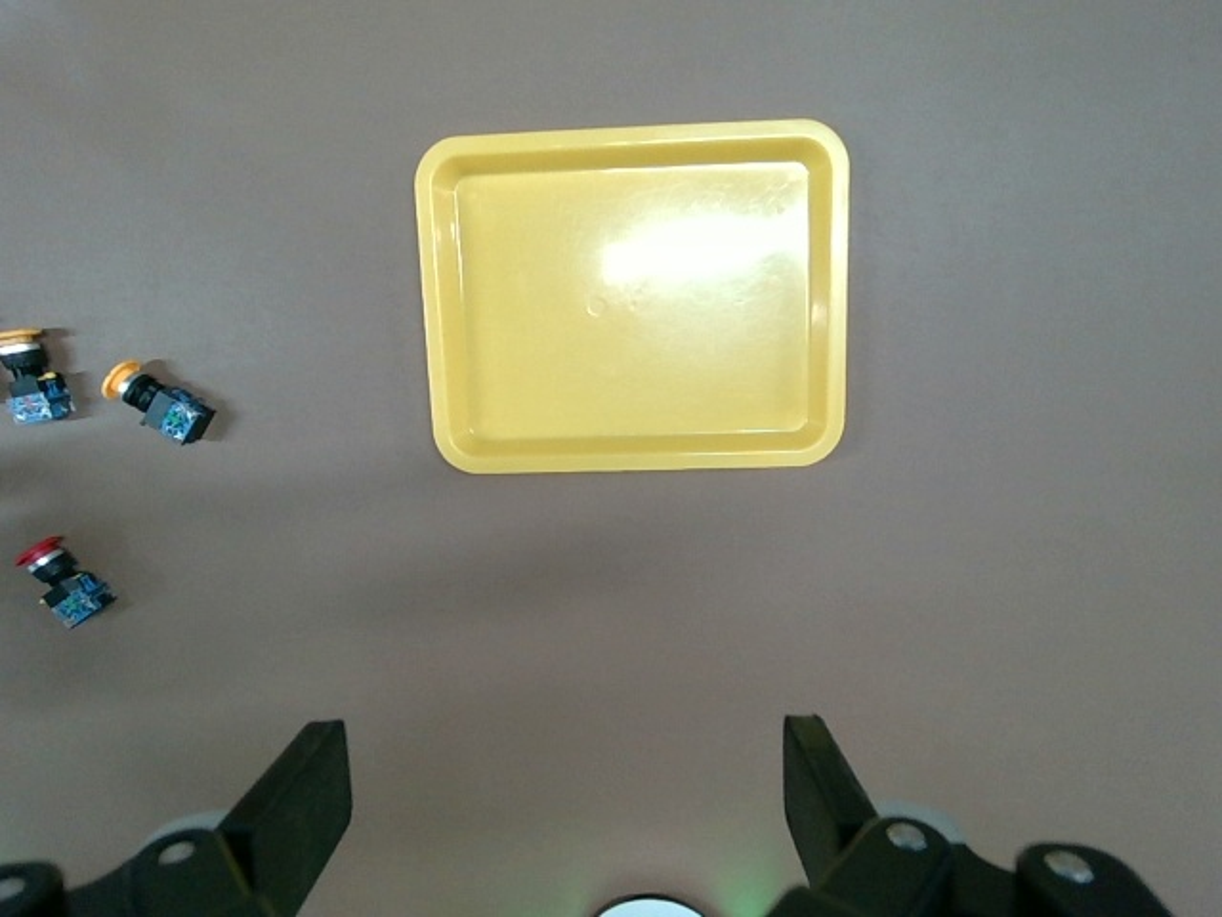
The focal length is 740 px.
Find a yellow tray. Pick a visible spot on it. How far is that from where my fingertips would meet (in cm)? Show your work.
Where the fingertips would meet: pixel (566, 730), depth ≈ 16.4 cm
Yellow tray: pixel (634, 285), depth ≈ 60.2 cm
Ahead = object depth − fingertip depth = 60.2 − 16.4 = 43.8 cm
Right of the fingertips ≈ 2.7 cm
Down from the fingertips ≈ -20.3 cm
Distance = √(ahead² + right² + down²) = √(43.8² + 2.7² + (-20.3)²) = 48.4 cm
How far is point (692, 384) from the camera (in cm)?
61.5
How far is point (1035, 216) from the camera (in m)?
0.575
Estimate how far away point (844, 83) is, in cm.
56.6
